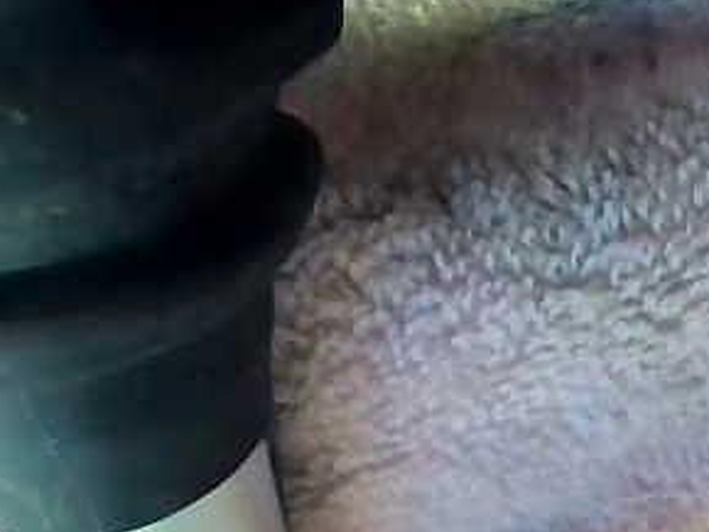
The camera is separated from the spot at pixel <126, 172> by 6 cm.
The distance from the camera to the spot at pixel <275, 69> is 7 cm.
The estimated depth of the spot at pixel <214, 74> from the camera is 6 cm.
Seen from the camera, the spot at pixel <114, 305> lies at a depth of 7 cm.
